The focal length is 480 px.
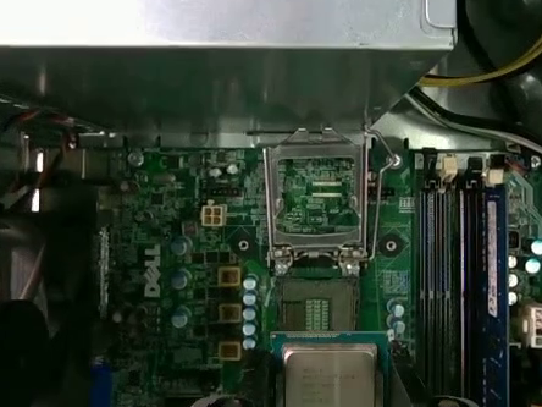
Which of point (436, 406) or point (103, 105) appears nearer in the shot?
point (436, 406)

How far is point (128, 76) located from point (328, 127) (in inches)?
4.32

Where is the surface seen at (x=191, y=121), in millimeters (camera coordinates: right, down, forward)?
(-35, -36, 216)

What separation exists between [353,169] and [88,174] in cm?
12.8

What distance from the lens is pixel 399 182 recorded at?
245 mm

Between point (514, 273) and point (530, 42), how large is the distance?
126mm

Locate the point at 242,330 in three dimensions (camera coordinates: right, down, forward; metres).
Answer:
(-0.014, 0.064, 0.249)

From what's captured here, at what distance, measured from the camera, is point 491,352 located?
22.5cm

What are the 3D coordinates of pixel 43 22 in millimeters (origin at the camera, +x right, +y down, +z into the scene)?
(-51, -41, 109)

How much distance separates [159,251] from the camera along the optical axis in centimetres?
25.3

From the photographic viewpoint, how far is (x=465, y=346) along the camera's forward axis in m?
0.239

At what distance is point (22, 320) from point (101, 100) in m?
0.077

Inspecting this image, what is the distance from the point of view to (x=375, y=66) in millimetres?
121

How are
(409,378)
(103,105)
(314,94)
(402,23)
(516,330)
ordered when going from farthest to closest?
(516,330)
(103,105)
(314,94)
(409,378)
(402,23)

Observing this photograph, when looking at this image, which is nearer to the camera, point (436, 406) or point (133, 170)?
point (436, 406)

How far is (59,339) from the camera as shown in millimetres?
193

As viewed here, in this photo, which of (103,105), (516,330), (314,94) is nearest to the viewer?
(314,94)

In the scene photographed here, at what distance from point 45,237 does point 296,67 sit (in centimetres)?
11.4

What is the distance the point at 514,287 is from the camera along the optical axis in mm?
235

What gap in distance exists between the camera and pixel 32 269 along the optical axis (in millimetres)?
178

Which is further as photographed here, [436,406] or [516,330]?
[516,330]

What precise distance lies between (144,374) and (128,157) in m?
0.111

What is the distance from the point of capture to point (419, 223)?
0.242m
